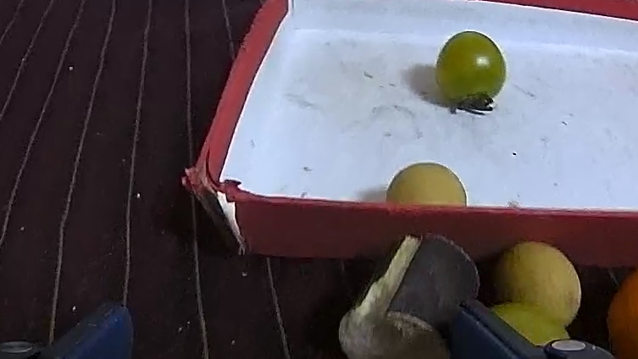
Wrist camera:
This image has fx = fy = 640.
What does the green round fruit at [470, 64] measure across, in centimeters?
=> 3.3 cm wide.
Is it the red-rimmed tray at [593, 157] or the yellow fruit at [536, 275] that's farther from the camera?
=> It's the red-rimmed tray.
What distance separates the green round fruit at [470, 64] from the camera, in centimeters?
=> Roughly 28.0 cm from the viewpoint.
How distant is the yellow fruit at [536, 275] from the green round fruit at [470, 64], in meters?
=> 0.127 m
